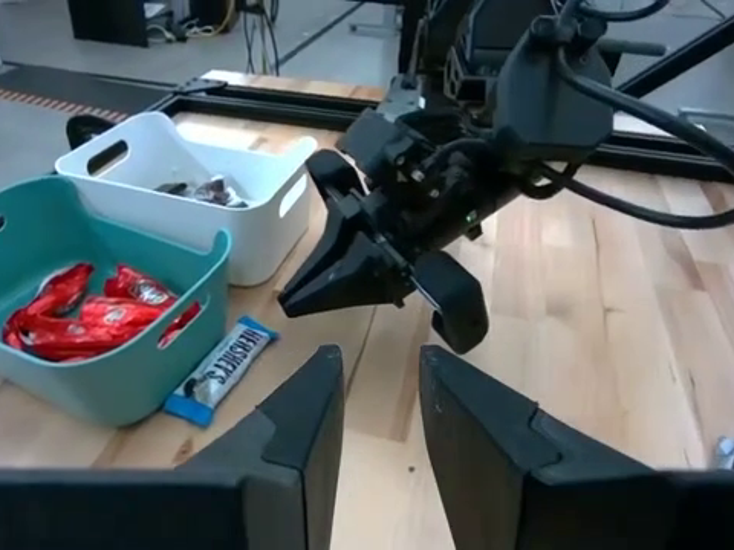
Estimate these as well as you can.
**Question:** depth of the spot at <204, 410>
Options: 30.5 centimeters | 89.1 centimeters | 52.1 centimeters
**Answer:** 30.5 centimeters

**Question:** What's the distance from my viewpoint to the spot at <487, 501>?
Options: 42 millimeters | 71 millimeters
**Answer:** 71 millimeters

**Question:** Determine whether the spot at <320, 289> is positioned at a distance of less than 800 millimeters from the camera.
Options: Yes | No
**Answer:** Yes

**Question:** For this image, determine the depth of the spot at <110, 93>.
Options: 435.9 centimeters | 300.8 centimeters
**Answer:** 300.8 centimeters

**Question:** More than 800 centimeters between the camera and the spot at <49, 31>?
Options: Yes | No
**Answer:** No

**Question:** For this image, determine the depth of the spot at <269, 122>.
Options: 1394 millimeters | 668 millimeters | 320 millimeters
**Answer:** 668 millimeters

